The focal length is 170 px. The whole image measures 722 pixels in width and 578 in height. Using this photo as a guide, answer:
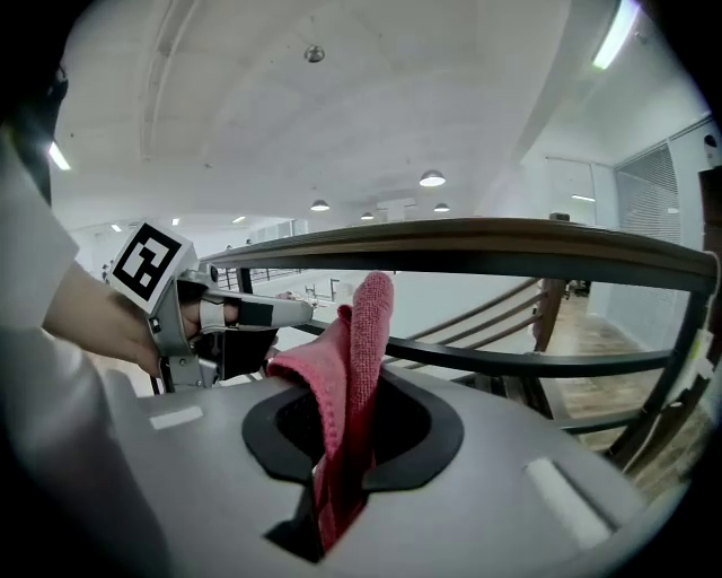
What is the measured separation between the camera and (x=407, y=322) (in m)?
1.754

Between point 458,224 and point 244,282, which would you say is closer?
point 458,224

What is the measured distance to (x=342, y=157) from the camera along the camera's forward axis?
3.714m

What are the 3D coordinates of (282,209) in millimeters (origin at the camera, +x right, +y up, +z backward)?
(-2501, 2435, -5066)

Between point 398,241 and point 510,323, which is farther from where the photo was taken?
point 510,323

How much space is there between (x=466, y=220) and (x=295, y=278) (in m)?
5.678

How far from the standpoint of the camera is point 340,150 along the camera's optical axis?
3.450 meters

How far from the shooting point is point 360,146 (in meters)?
3.329

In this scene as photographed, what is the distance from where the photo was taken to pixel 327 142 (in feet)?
10.332

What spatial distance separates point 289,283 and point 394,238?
5.527 meters

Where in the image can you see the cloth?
[360, 334]

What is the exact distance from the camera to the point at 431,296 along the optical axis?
5.187 feet

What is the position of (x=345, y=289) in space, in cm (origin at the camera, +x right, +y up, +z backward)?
(-66.5, -31.2, -866.9)

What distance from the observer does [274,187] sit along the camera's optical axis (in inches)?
168.48

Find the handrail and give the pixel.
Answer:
(473, 242)

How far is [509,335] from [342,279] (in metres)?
7.865

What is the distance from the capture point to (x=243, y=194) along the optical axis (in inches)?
145.18

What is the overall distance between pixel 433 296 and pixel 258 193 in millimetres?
5044
